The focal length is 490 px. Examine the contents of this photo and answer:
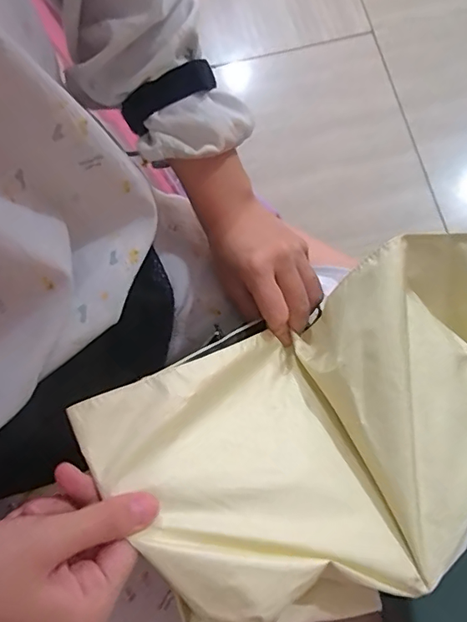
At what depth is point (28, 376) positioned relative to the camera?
0.296 metres

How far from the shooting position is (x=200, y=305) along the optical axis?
0.410m

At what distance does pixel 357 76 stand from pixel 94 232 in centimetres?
75.9

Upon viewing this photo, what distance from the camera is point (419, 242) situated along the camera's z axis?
1.101 feet

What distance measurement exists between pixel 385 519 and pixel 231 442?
0.108m

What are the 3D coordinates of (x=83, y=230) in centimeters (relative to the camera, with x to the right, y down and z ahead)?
(-9.9, -5.4, 33.2)

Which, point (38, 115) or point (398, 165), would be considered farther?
point (398, 165)

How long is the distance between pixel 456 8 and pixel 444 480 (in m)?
1.078

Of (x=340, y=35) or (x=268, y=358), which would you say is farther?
(x=340, y=35)

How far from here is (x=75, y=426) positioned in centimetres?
28.7

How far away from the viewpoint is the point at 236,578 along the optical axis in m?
0.259

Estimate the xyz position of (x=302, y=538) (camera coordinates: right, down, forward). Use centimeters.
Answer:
(4.0, 13.2, 28.5)

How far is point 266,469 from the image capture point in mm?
307

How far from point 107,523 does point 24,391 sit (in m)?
0.093

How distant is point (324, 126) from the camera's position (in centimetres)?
89.1

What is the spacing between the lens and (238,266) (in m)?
0.366

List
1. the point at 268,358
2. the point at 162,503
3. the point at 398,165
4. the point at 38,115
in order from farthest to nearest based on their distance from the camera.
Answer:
the point at 398,165 > the point at 268,358 > the point at 162,503 > the point at 38,115

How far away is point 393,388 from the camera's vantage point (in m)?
0.312

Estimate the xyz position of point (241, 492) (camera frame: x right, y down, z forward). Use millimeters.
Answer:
(5, 108, 295)

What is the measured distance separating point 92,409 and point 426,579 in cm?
22.3

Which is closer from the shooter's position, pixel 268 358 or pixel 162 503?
pixel 162 503

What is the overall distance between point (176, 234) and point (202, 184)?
0.066 m

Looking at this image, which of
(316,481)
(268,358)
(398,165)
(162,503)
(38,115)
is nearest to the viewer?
(38,115)
